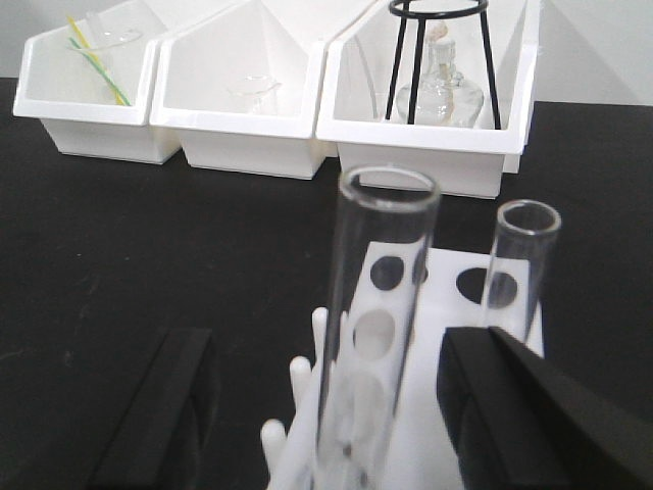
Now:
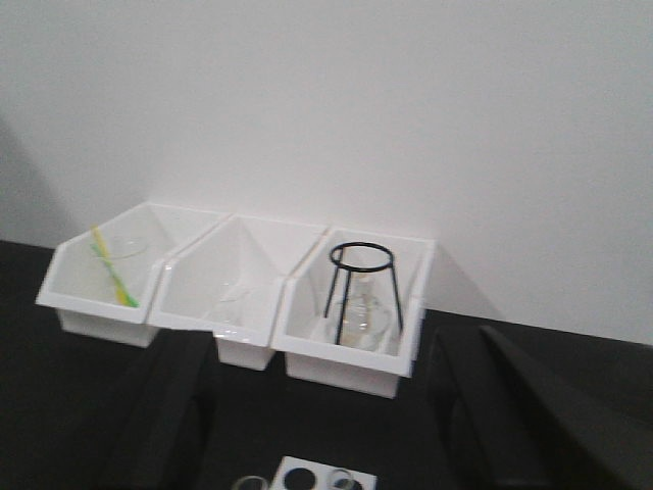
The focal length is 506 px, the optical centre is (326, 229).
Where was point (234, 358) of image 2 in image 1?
[269, 164]
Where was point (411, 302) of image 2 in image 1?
[523, 50]
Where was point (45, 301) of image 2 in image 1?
[24, 111]
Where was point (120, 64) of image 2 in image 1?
out of view
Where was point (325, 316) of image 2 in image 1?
[388, 117]
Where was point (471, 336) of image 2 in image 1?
on the gripper
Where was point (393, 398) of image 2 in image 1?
[496, 199]
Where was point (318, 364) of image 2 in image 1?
[385, 160]
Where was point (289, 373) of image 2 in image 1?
[345, 176]
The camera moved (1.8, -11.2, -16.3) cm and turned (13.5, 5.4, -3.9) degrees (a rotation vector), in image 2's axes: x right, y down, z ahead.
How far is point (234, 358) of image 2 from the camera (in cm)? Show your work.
Match in image 1: (269, 164)
Lens distortion: small
Without the rotation = (269, 164) rotated by (-13.5, -5.4, 3.9) degrees = (221, 278)
Parallax in y = 278 - 358 = -80 px
Pixels from centre = 278 - 229 = 49 px
Depth = (focal length · move down - pixels from centre · move ahead) / parallax = (506 · (-11.2) - 49 · (-16.3)) / (-80) = (-5667.2 - (-798.7)) / (-80) = -4868.5 / (-80) = 60.9 cm
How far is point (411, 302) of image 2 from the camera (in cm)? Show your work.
Match in image 1: (523, 50)
Lens distortion: small
Without the rotation = (523, 50) rotated by (-13.5, -5.4, 3.9) degrees = (469, 190)
Parallax in y = 190 - 302 = -112 px
Pixels from centre = 190 - 229 = -39 px
Depth = (focal length · move down - pixels from centre · move ahead) / parallax = (506 · (-11.2) - (-39) · (-16.3)) / (-112) = (-5667.2 - 635.7) / (-112) = -6302.9 / (-112) = 56.3 cm
